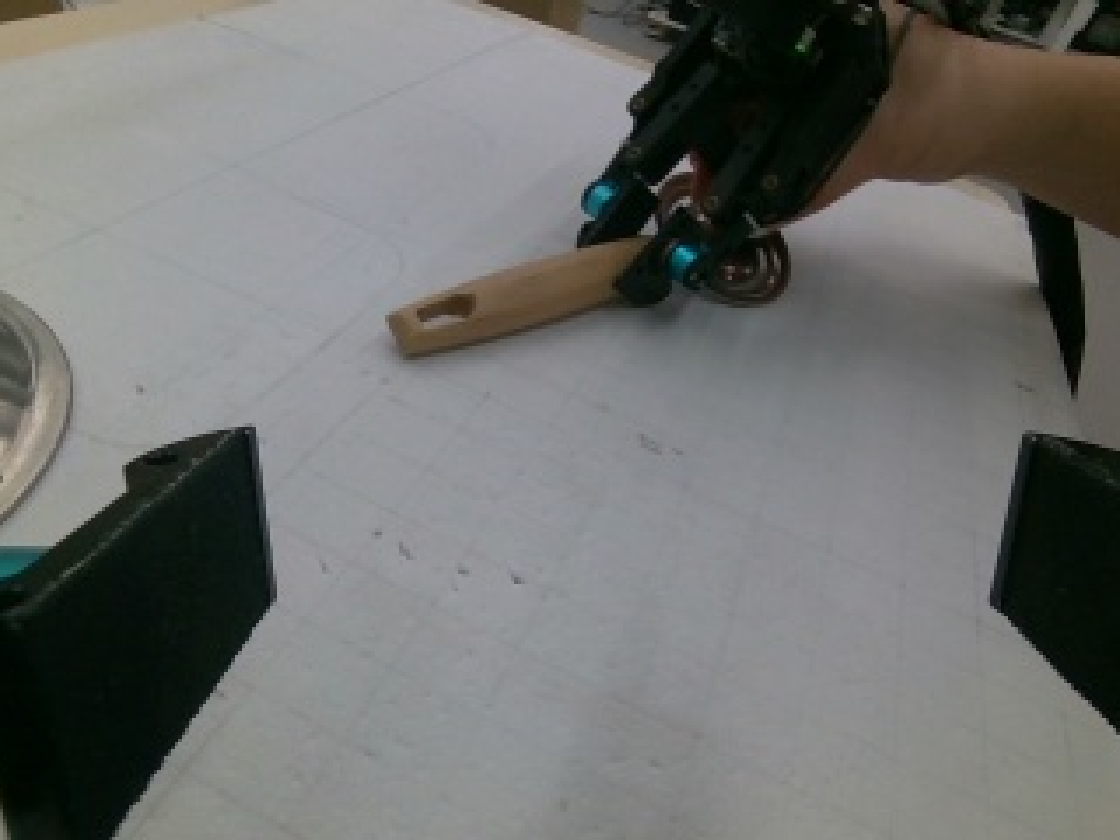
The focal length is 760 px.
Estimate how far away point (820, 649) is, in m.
0.21
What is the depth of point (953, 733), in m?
0.20
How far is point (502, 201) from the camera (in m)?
0.36
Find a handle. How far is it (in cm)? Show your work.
Pixel: (516, 302)
Endpoints: (512, 266), (530, 330)
Size in the image = √((530 - 512)² + (330 - 266)²) = 66 px
Actual size ≈ 2.4 cm
Depth = focal length · actual size / size in the image = 760 · 2.4 / 66 = 27.6 cm
